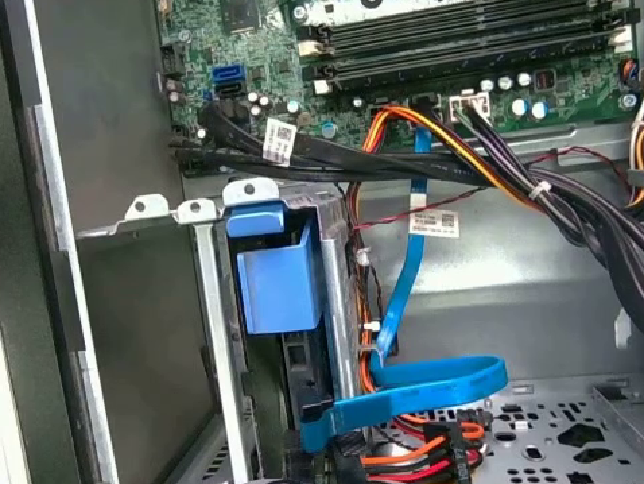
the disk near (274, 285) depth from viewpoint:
0.164 meters
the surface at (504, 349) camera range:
0.318 meters
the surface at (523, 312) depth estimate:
0.314 meters
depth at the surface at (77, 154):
0.200 meters
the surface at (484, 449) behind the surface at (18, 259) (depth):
0.107 meters
